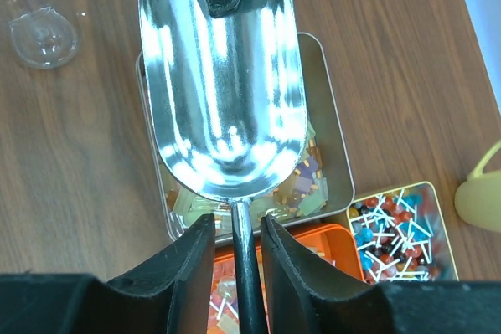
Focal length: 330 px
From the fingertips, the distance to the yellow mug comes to 37.8 centimeters.
